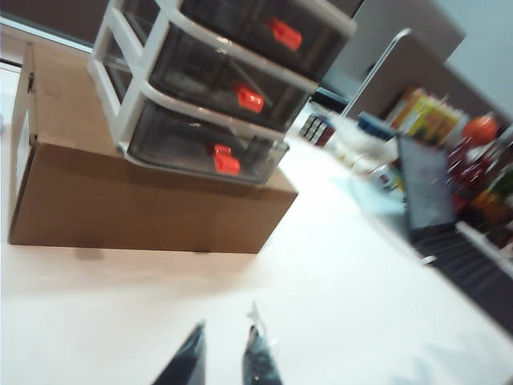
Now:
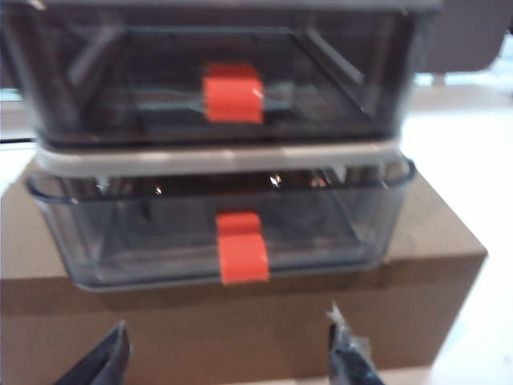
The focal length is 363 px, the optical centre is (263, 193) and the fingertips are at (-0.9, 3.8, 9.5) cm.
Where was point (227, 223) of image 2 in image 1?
[219, 149]
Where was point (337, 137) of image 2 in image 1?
[266, 125]
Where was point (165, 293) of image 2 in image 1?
[162, 179]
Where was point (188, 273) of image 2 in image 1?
[191, 167]
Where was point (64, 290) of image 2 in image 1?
[111, 165]
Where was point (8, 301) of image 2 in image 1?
[75, 164]
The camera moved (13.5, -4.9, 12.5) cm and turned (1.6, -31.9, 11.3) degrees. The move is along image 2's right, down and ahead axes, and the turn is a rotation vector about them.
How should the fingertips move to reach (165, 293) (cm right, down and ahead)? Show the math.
Same point in image 1: (162, 179)
Lens distortion: small
Corrected for the turn = (162, 179) rotated by (-1.6, 31.9, -11.3) degrees = (368, 189)
Disparity in x = 368 - 165 = 203 px
Pixels from centre = 368 - 263 = 105 px
Depth = (focal length · move right - pixels from centre · move ahead) / disparity = (363 · 13.5 - 105 · 12.5) / 203 = (4900.5 - 1312.5) / 203 = 3588 / 203 = 17.7 cm
Right of the camera = (x - centre x) · depth / focal length = (165 - 263) · 17.7 / 363 = -4.8 cm
Down from the camera = (y - centre y) · depth / focal length = (293 - 193) · 17.7 / 363 = 4.9 cm
Offset = (right, down, depth) - fingertips = (-4.8, 4.9, 17.7) - (-0.9, 3.8, 9.5) = (-3.9, 1.1, 8.2) cm
Would the fingertips close on that exact spot? no
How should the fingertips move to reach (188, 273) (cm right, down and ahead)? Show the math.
Same point in image 1: (191, 167)
Lens distortion: small
Corrected for the turn = (191, 167) rotated by (-1.6, 31.9, -11.3) degrees = (396, 171)
Disparity in x = 396 - 188 = 208 px
Pixels from centre = 396 - 263 = 133 px
Depth = (focal length · move right - pixels from centre · move ahead) / disparity = (363 · 13.5 - 133 · 12.5) / 208 = (4900.5 - 1662.5) / 208 = 3238 / 208 = 15.6 cm
Right of the camera = (x - centre x) · depth / focal length = (188 - 263) · 15.6 / 363 = -3.2 cm
Down from the camera = (y - centre y) · depth / focal length = (273 - 193) · 15.6 / 363 = 3.4 cm
Offset = (right, down, depth) - fingertips = (-3.2, 3.4, 15.6) - (-0.9, 3.8, 9.5) = (-2.3, -0.4, 6.1) cm
Would the fingertips close on that exact spot? no
